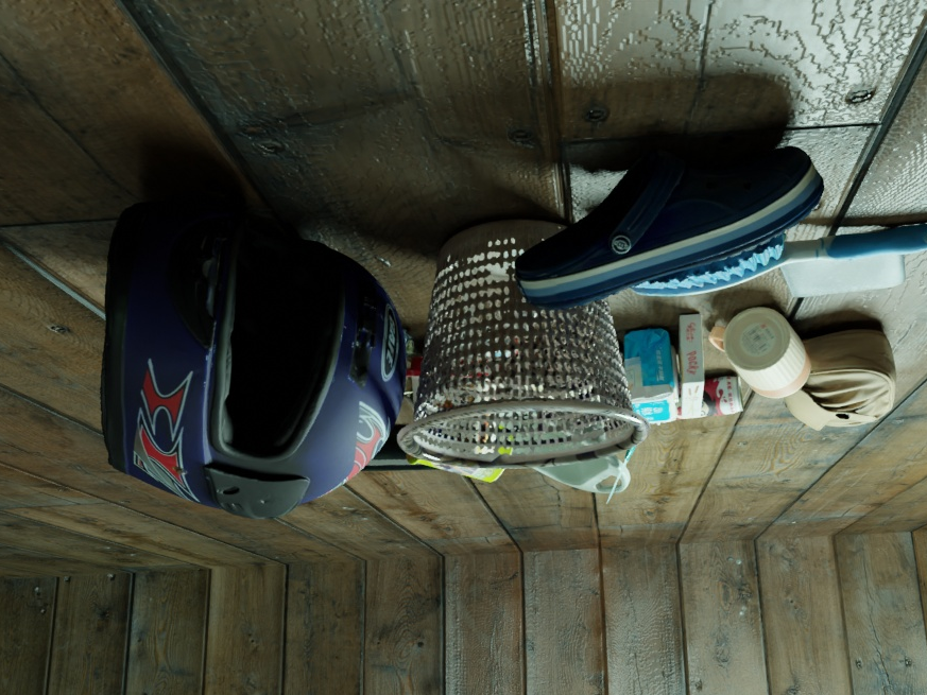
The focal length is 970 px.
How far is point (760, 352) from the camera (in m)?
1.109
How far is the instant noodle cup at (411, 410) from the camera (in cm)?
118.6
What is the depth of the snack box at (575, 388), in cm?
123.0
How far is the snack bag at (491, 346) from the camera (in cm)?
115.3
